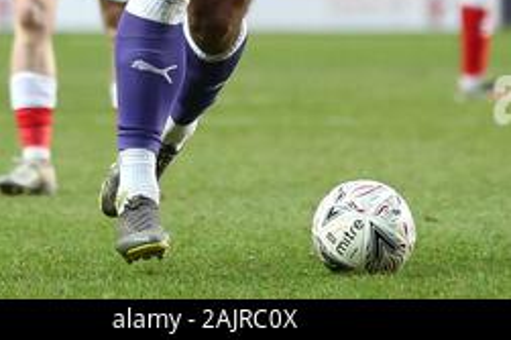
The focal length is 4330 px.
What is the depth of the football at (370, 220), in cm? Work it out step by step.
Edge pixels: (310, 228), (416, 228)
True size ≈ 29.5 cm
Apparent size = 416 - 310 = 106 px
Depth = focal length × true size / apparent size = 4330 × 29.5 / 106 = 1205.0 cm
